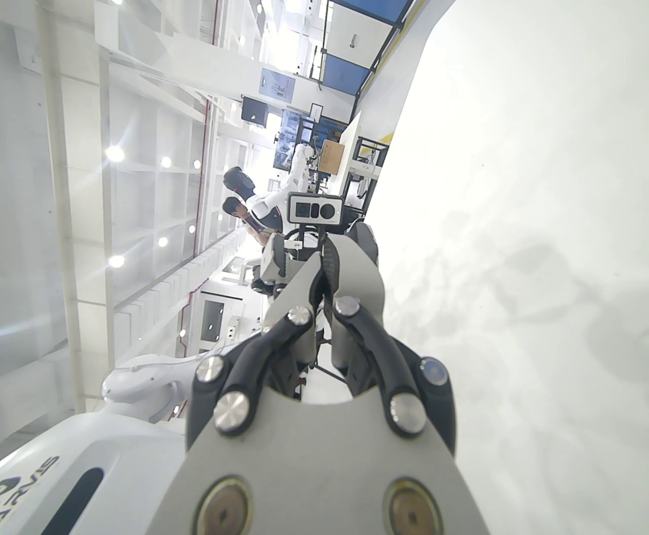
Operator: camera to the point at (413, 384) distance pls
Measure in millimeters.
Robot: Roughly 64 mm.
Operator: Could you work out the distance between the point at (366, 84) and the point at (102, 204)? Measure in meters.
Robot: About 4.700 m apart.
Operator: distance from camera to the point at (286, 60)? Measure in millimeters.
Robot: It's roughly 4701 mm from the lens.
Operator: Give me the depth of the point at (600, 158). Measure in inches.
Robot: The camera is 6.1 in from the point at (600, 158).
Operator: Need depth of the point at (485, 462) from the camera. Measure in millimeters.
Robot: Approximately 178 mm.
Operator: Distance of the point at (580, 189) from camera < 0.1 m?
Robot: Nope
